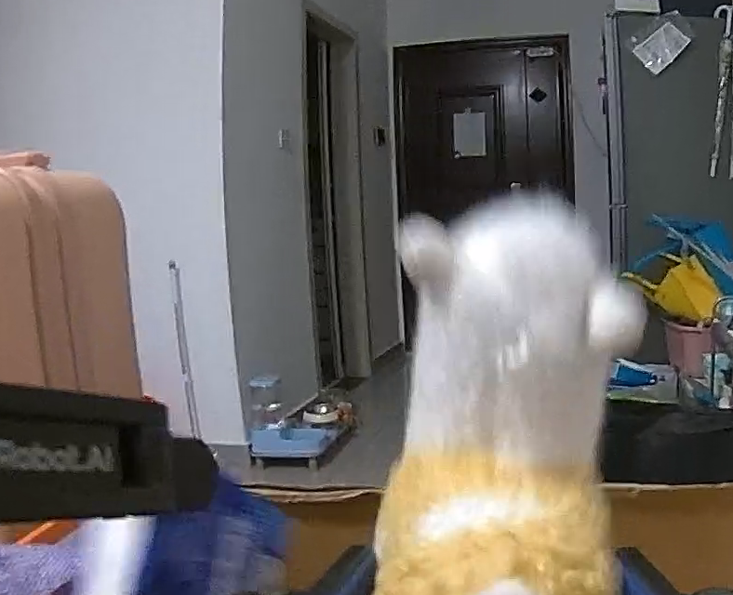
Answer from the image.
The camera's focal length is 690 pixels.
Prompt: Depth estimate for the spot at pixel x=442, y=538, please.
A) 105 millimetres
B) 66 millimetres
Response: A

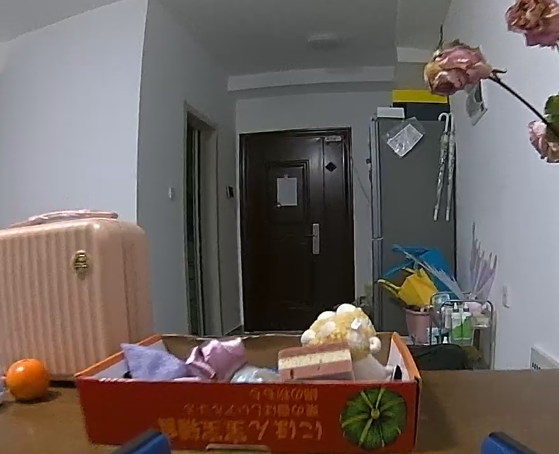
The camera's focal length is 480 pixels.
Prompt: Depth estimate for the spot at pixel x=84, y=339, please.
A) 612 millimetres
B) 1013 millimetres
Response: A

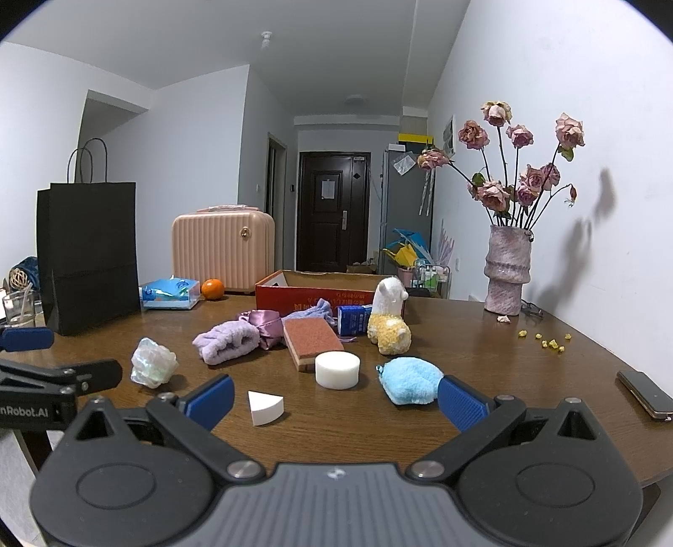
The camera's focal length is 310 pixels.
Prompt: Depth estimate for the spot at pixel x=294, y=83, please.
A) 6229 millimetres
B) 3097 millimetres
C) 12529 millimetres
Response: B

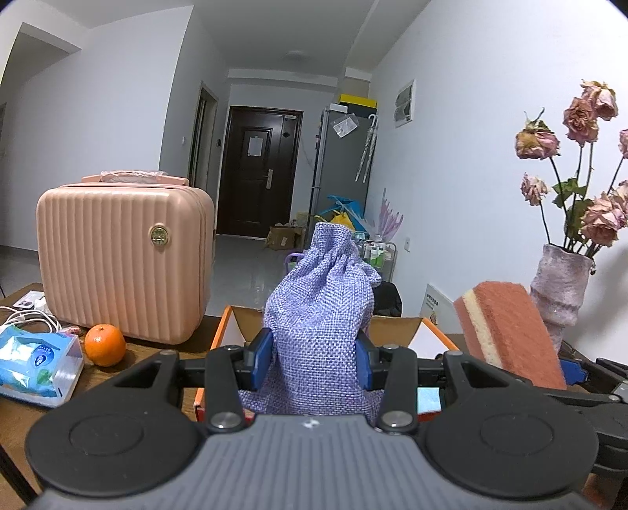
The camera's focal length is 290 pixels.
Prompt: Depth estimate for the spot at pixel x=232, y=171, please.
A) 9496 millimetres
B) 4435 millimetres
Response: B

